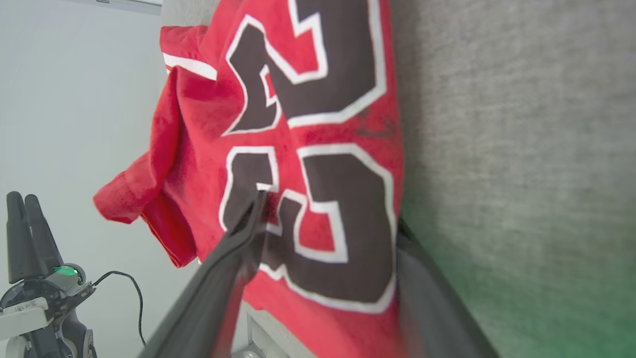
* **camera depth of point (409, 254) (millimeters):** 77
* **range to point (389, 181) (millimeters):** 78
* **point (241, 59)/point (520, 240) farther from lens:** point (241, 59)
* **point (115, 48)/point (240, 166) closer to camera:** point (240, 166)
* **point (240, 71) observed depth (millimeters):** 124
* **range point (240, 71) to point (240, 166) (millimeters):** 43
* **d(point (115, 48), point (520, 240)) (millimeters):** 1082
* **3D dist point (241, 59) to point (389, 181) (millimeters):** 86
